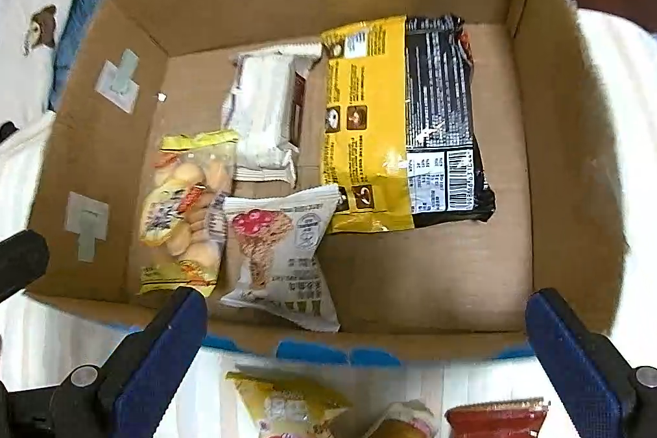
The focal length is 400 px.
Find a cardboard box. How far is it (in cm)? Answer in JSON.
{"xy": [438, 292], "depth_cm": 24.6}
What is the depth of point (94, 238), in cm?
25.9
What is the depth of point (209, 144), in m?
0.27
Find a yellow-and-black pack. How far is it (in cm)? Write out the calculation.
Pixel: (398, 145)
Endpoints: (324, 131), (471, 115)
Span in the image = √((471 − 324)² + (131 − 115)²) = 148 px
Real span ≈ 9.5 cm
Depth = focal length × real span / span in the image = 400 × 9.5 / 148 = 25.7 cm
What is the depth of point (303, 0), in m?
0.29
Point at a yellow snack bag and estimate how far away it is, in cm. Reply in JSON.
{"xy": [294, 412], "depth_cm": 21.2}
